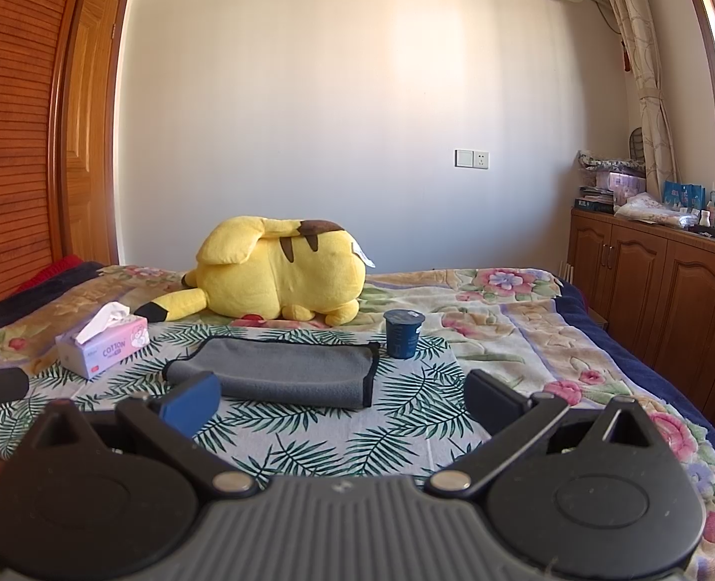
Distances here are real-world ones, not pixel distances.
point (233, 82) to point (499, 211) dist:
1.45 m
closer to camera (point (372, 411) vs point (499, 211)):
point (372, 411)
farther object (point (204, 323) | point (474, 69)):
point (474, 69)
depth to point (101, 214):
1.58 m
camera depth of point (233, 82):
1.54 m
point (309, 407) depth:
0.44 m
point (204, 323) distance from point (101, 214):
1.43 m
